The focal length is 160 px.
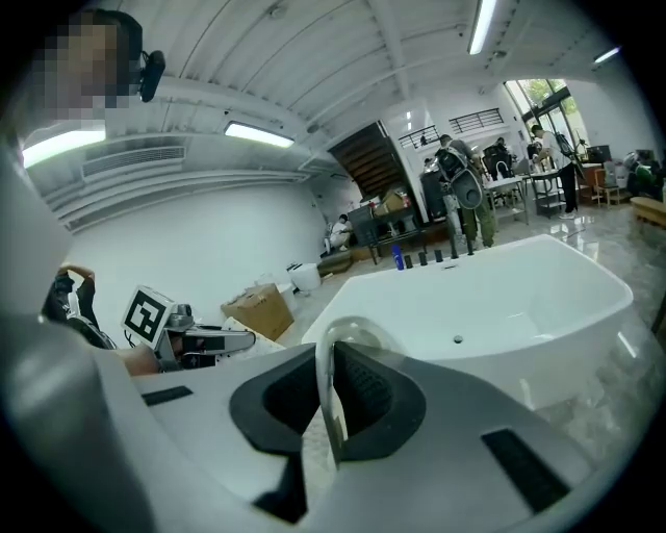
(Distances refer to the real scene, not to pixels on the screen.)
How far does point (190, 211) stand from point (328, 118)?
2939 mm

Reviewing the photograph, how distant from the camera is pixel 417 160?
2.854 m

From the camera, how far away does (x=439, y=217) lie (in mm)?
2751

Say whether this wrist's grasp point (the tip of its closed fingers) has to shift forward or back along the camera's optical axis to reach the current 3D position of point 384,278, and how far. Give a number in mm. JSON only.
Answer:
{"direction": "forward", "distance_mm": 1000}

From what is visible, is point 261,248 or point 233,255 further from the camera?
point 261,248

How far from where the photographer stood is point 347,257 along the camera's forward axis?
3740mm

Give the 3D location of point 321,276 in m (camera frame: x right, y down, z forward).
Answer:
(-0.232, 0.287, 3.801)

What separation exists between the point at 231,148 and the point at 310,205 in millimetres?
2855

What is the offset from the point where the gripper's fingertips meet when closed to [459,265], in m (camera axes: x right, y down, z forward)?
(0.803, -0.045, 0.707)

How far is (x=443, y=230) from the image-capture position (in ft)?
8.665

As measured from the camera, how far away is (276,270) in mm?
3164

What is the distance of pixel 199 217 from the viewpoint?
2058 mm

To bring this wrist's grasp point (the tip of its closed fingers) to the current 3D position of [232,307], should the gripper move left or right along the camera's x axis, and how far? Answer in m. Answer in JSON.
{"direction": "left", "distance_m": 1.294}

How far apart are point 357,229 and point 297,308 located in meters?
2.222

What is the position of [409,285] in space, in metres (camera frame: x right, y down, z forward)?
(0.515, 0.138, 0.960)

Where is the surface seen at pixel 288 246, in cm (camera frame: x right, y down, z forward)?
(-97.7, -43.1, 359.5)

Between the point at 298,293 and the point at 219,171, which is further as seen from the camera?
the point at 298,293

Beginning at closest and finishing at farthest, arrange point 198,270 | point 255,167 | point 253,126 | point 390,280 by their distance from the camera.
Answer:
point 390,280, point 253,126, point 198,270, point 255,167

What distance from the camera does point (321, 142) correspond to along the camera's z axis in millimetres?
3061

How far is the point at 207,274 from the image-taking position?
205.0cm

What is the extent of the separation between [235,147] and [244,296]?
96.53 inches

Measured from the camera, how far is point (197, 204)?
2038 mm

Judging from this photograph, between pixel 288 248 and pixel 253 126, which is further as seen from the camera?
pixel 288 248

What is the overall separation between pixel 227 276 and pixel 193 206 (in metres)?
1.294

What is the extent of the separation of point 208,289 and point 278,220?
213.3 centimetres

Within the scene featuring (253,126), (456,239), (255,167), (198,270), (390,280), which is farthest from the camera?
(255,167)

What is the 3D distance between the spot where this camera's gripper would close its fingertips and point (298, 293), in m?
3.369
